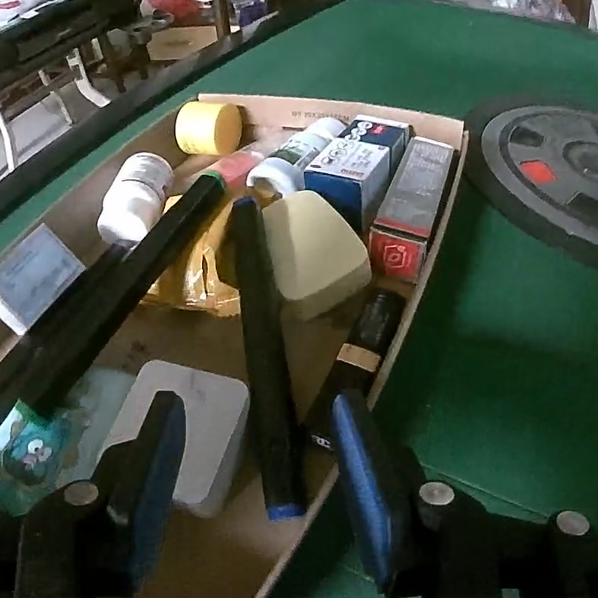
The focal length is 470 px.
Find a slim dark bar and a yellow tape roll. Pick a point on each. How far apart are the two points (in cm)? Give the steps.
Slim dark bar: pixel (273, 412), depth ≈ 15.6 cm
Yellow tape roll: pixel (205, 127), depth ≈ 30.1 cm
Offset in the image plane ≈ 15.6 cm
Depth offset = 30.1 − 15.6 = 14.5 cm
Straight-line distance = √(offset in the image plane² + depth offset²) = √(15.6² + 14.5²) = 21.3 cm
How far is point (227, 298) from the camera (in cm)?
20.0
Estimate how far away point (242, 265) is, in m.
0.198
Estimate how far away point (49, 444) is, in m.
0.157
